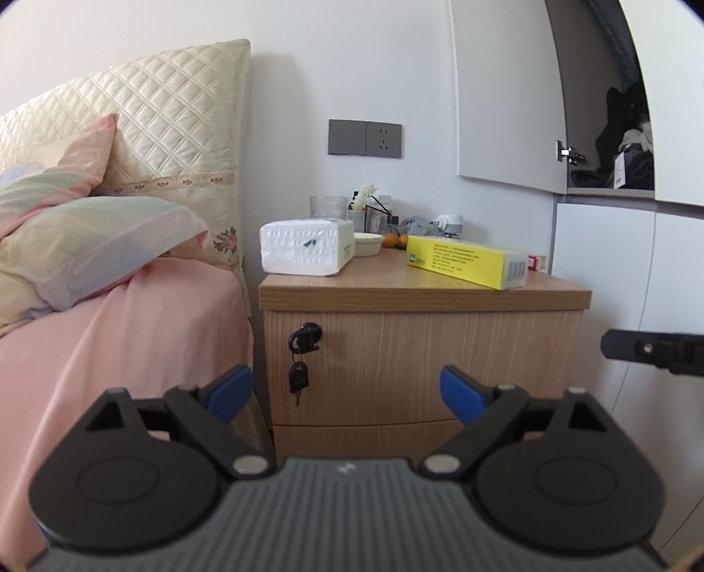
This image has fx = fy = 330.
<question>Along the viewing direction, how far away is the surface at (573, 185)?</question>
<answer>It's roughly 27.9 in from the lens.</answer>
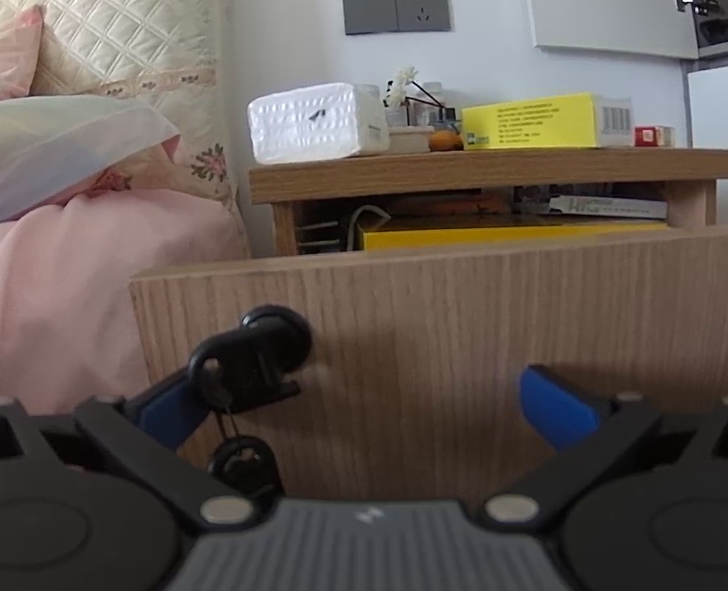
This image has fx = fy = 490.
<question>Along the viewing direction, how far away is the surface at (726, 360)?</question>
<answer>It's roughly 5.9 in from the lens.</answer>
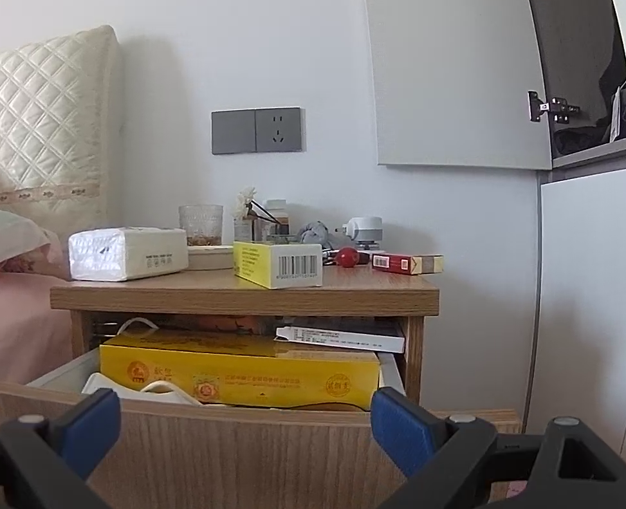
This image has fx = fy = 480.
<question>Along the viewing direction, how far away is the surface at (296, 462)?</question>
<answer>It's roughly 8.2 in from the lens.</answer>
